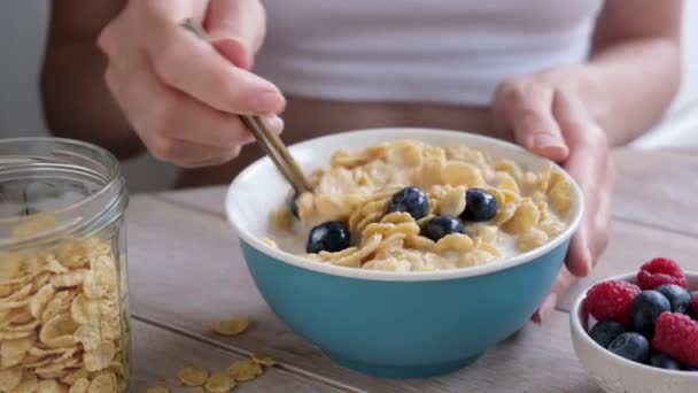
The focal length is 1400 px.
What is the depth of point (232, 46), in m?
0.647
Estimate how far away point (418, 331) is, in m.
0.577
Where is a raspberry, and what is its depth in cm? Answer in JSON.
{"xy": [611, 301], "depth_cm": 57.6}
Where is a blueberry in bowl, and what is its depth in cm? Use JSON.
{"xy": [410, 202], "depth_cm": 60.5}
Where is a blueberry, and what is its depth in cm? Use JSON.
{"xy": [648, 311], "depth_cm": 56.5}
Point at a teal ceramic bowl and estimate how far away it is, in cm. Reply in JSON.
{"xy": [387, 298], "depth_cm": 56.6}
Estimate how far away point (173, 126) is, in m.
0.657
